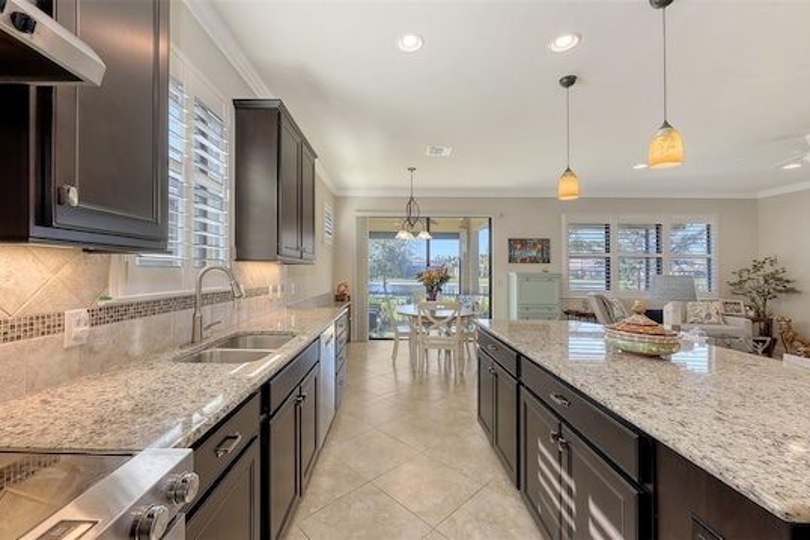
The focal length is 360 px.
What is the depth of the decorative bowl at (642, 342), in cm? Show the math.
Endpoints: (605, 339), (680, 347)
True span ≈ 32.9 cm
Apparent span = √((680 − 605)² + (347 − 339)²) = 75 px
Depth = focal length × true span ÷ apparent span = 360 × 32.9 ÷ 75 = 157.9 cm
